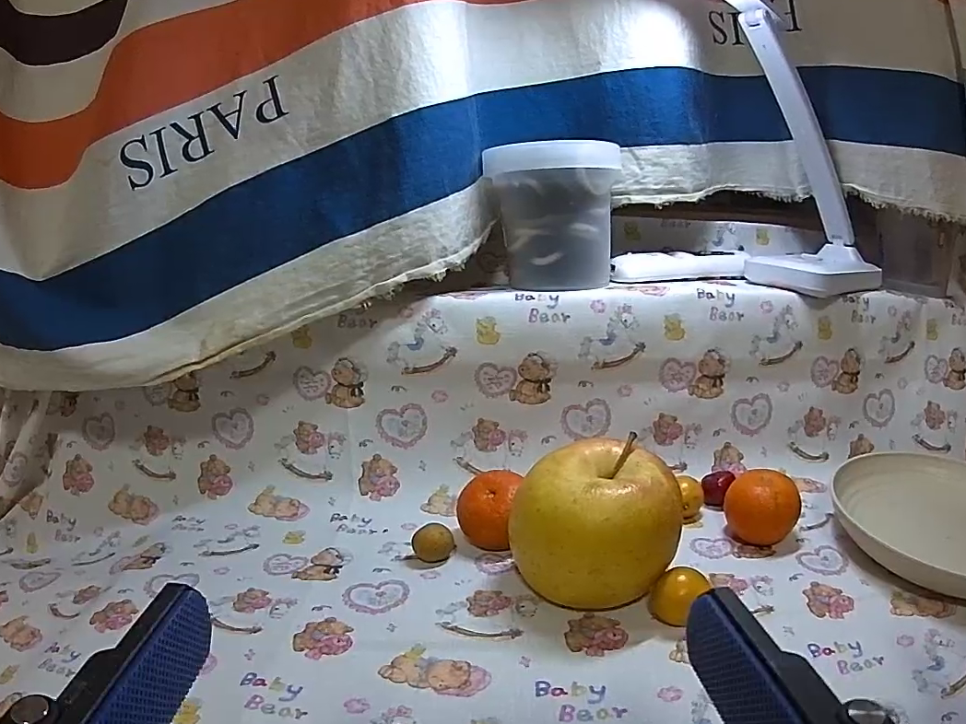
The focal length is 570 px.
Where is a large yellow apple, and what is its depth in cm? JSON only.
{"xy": [593, 540], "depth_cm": 24.8}
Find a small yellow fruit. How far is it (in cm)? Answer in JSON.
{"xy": [679, 585], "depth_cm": 24.5}
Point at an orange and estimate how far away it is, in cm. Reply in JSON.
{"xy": [761, 502], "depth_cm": 29.6}
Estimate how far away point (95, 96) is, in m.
0.285
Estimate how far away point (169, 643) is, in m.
0.090
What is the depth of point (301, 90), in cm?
32.0
